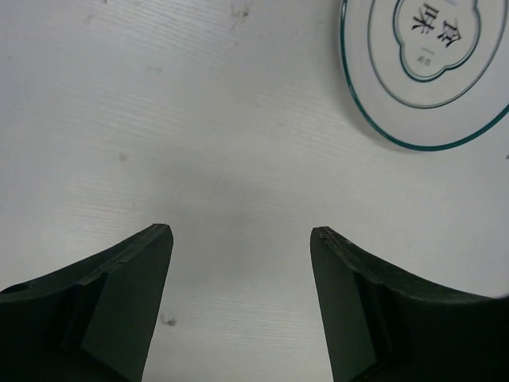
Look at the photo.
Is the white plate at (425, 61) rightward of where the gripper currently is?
Yes.
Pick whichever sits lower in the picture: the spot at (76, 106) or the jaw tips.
The jaw tips.
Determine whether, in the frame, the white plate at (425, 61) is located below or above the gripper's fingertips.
Above.
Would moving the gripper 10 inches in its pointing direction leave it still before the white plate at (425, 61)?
No.
